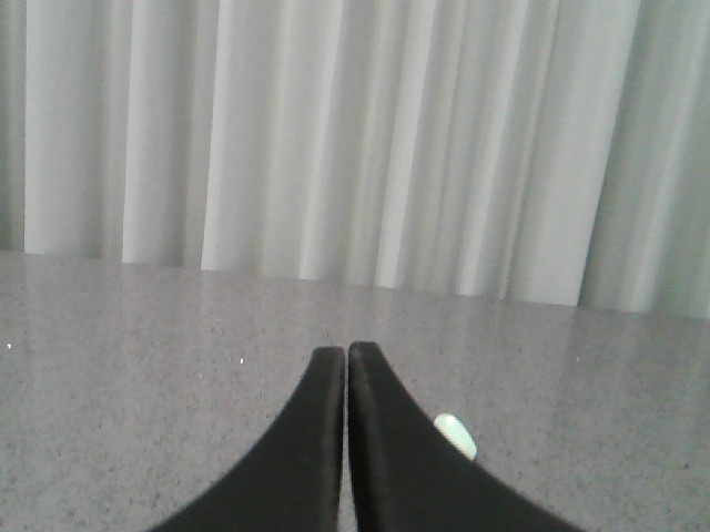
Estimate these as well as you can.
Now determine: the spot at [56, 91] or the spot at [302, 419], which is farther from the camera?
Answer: the spot at [56, 91]
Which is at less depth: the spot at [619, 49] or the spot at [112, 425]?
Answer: the spot at [112, 425]
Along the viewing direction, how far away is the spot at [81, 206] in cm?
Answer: 82.3 centimeters
